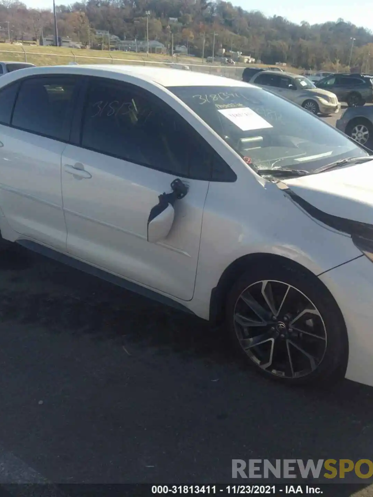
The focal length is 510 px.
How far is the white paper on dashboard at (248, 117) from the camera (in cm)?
357.2
